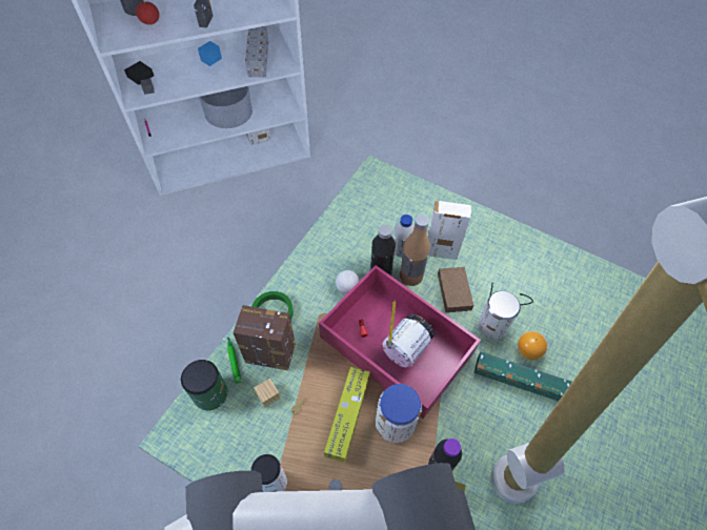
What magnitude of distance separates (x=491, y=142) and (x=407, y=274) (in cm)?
147.4

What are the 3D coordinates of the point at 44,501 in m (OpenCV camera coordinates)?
(-0.937, 0.719, 1.677)

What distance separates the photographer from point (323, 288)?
52.19 inches

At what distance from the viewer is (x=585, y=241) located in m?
2.224

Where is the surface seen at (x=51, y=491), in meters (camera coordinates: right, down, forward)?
(-0.926, 0.696, 1.691)

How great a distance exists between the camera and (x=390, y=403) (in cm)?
103.4

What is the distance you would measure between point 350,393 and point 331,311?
186 mm

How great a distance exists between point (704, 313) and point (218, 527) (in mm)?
1227

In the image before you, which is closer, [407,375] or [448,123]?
[407,375]

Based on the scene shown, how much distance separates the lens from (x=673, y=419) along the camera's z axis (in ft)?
3.789

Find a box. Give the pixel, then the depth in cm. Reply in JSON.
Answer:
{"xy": [521, 376], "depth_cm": 116.8}

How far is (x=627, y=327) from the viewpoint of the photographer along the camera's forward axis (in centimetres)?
56.4

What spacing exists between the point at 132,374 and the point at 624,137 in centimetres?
241.6

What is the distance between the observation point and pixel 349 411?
1119mm

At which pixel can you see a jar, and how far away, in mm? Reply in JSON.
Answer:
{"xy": [398, 412], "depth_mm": 1024}

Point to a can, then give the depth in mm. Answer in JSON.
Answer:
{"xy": [499, 314], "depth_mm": 1167}

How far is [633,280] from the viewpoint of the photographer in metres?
1.348

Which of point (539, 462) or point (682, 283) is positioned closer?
point (682, 283)

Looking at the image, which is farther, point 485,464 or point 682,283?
point 485,464

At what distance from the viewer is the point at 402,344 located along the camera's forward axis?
115.5cm
